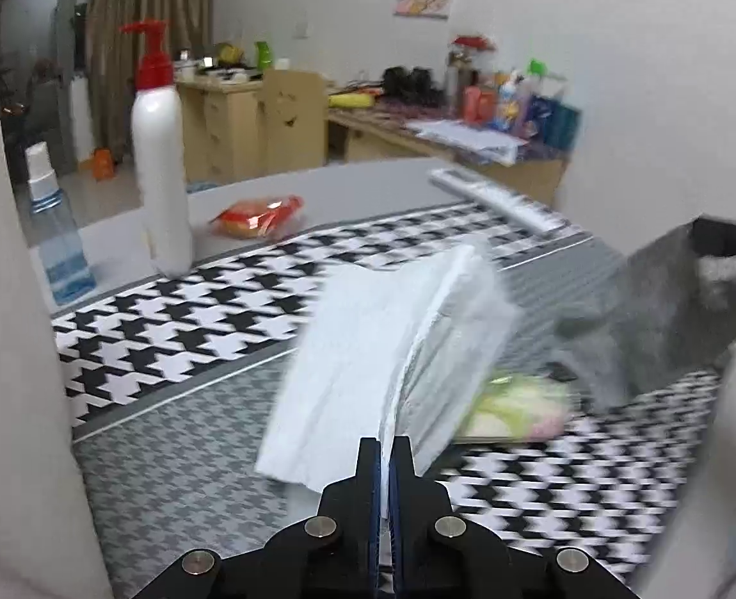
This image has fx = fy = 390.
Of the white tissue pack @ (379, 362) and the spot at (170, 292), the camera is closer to the white tissue pack @ (379, 362).
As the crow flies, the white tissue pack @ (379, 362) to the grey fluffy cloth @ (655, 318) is 15.0 cm.
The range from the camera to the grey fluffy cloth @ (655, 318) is 16.8 cm.
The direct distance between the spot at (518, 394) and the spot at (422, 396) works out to 8.3 cm.
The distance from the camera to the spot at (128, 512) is 14.1 cm.
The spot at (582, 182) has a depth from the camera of 105.1 cm.
